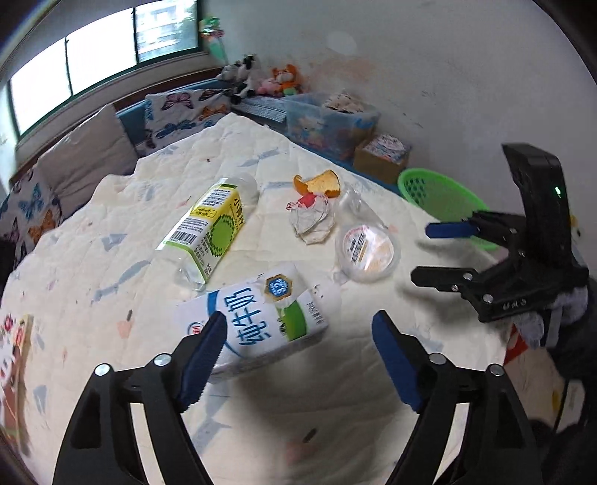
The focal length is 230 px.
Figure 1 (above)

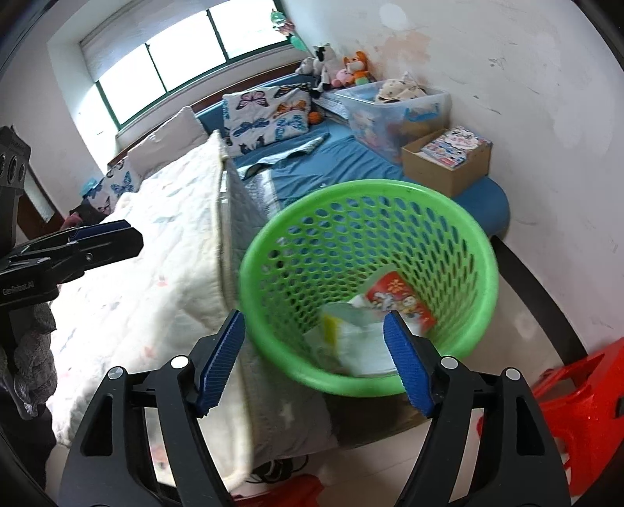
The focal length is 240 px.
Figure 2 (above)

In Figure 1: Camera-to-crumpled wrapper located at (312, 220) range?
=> About 245 millimetres
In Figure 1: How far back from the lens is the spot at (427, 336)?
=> About 194 millimetres
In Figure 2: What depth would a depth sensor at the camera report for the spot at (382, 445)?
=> About 501 millimetres
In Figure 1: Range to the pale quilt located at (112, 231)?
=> About 277 millimetres
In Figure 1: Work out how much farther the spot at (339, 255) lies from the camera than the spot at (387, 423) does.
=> About 94 millimetres
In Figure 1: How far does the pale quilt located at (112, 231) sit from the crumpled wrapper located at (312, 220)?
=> About 312 millimetres
